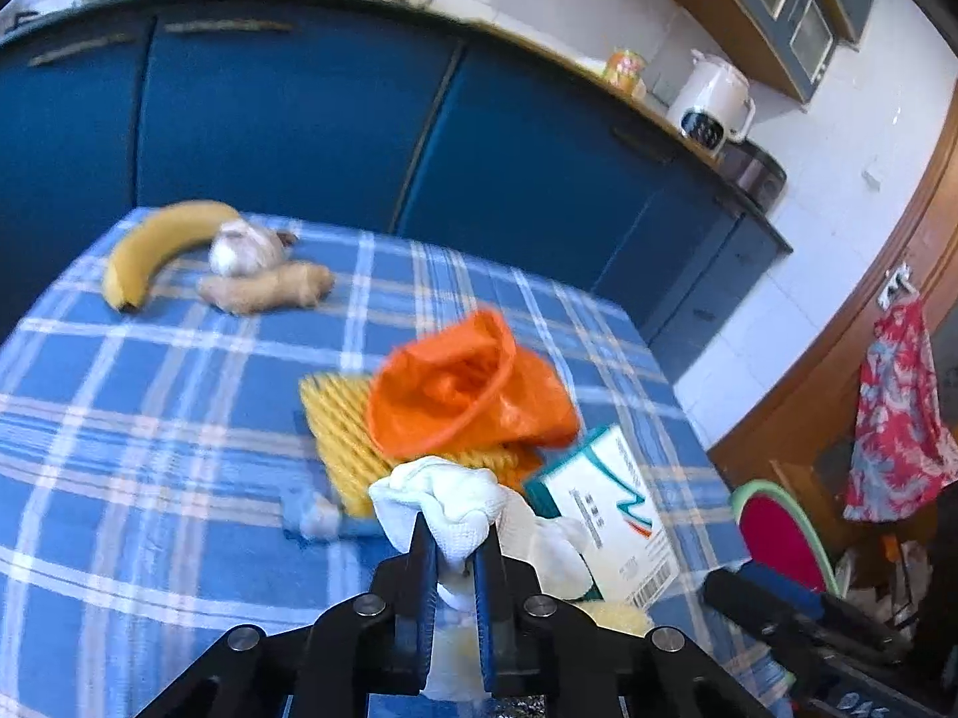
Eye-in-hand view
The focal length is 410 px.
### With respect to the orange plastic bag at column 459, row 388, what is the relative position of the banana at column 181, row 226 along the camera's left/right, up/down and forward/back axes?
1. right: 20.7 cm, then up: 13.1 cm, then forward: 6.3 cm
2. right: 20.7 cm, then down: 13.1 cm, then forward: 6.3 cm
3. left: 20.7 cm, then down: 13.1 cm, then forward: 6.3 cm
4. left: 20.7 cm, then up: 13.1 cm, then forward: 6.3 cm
4

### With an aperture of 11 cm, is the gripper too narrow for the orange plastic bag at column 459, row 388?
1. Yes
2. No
2

